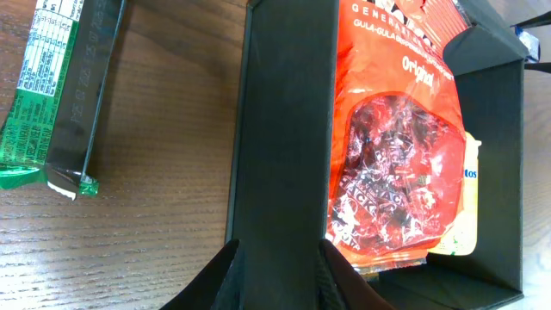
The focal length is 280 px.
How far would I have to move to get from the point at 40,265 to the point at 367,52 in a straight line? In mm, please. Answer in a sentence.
The distance separating the point at 40,265 and the point at 367,52 is roughly 169 mm.
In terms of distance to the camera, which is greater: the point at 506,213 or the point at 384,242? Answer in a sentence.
Depth comparison of the point at 506,213 and the point at 384,242: the farther is the point at 506,213.
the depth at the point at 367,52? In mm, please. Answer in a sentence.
In camera coordinates, the point at 367,52 has a depth of 118 mm.
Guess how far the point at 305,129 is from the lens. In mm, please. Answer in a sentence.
The point at 305,129 sits 113 mm from the camera.
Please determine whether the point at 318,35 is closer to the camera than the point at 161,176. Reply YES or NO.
YES
